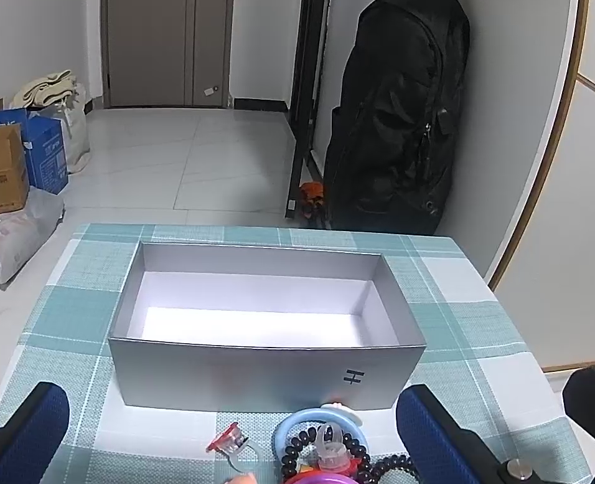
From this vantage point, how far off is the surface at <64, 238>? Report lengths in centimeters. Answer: 102 centimeters
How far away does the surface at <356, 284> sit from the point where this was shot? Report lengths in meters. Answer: 0.30 meters
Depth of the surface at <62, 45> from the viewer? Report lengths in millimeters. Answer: 1612 millimeters
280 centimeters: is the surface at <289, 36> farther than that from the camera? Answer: Nope
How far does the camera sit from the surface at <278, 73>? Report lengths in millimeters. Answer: 2362 millimeters
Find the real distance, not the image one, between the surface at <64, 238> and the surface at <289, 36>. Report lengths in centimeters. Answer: 191 centimeters
